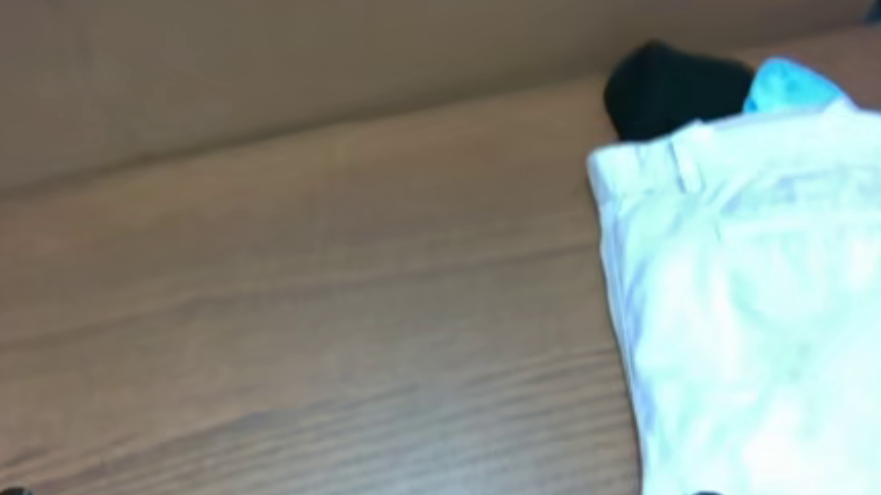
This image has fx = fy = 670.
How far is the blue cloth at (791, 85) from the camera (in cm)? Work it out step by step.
Actual size: about 6.0 cm
Opposite edges: (752, 85), (836, 85)
Apparent size = 836 - 752 = 84 px
Distance = focal length * actual size / apparent size = 670 * 6.0 / 84 = 47.9 cm
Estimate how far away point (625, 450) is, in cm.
40.4
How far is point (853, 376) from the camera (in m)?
0.362
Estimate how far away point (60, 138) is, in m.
0.559
